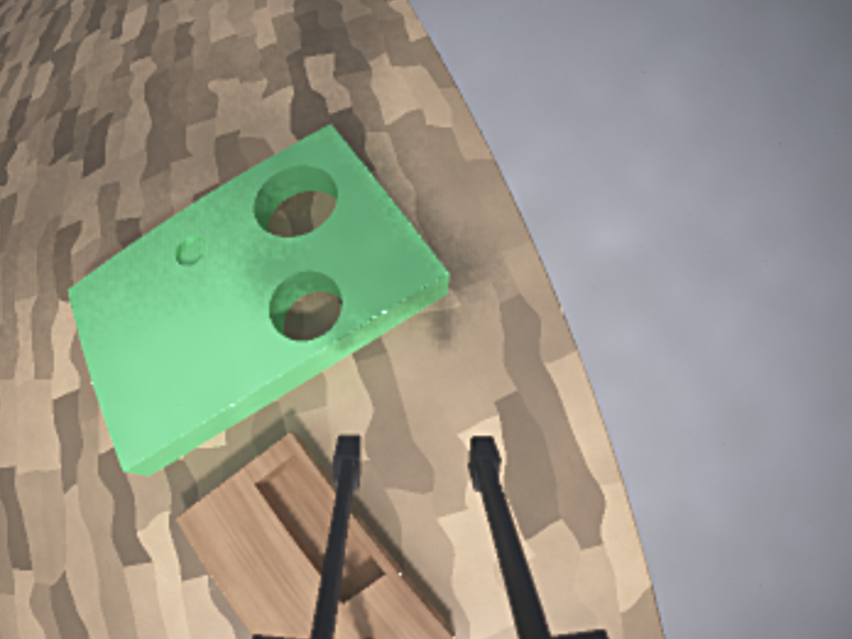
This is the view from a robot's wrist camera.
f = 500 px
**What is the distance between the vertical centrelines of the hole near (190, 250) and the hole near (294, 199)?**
~70 mm

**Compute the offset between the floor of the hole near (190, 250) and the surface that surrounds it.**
~6 mm

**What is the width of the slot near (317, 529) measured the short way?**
~27 mm

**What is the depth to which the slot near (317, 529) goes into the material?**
~15 mm

